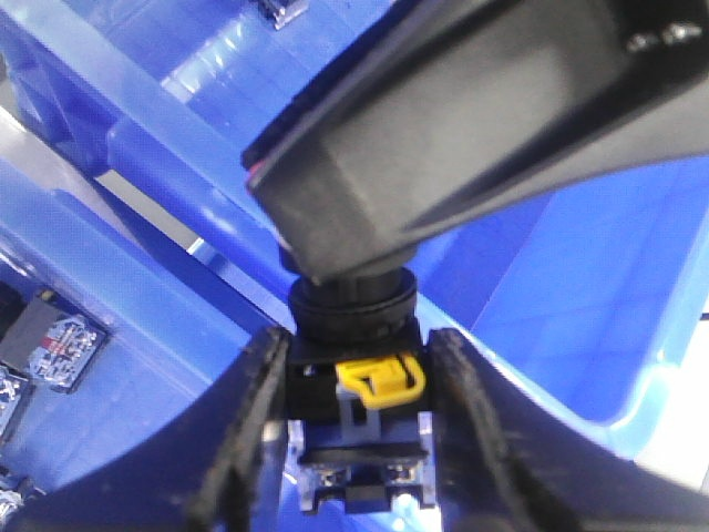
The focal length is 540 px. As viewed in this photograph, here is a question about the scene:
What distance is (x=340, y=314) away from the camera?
0.346ft

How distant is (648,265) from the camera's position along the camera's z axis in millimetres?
242

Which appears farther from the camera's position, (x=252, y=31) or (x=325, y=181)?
(x=252, y=31)

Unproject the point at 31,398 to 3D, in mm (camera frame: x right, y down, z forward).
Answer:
(-162, 78, 274)

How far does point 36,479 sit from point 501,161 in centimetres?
28.3

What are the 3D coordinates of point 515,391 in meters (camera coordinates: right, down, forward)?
(0.025, 0.024, 0.086)

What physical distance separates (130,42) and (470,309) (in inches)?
10.88

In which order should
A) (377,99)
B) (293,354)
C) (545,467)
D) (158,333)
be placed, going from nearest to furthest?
1. (545,467)
2. (377,99)
3. (293,354)
4. (158,333)

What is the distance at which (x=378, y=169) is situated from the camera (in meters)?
0.090

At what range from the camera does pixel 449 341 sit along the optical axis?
0.106 metres

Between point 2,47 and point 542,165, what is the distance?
0.228 meters

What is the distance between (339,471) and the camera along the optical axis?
110 mm

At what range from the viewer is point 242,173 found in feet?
0.568

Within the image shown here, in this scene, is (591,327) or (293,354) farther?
(591,327)

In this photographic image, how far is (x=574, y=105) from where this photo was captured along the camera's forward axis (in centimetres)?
8.0

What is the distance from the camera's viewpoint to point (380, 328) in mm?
108

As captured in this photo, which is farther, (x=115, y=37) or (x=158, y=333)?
(x=115, y=37)

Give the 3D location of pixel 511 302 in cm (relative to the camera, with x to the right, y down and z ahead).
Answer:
(9.6, 3.7, 33.4)

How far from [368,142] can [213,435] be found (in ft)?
0.162

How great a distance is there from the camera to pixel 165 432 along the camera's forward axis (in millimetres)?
73

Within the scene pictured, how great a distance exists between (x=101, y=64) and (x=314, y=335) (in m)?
0.117

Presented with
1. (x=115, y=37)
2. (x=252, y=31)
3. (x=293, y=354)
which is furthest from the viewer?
(x=252, y=31)

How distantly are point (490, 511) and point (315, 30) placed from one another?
0.364 metres
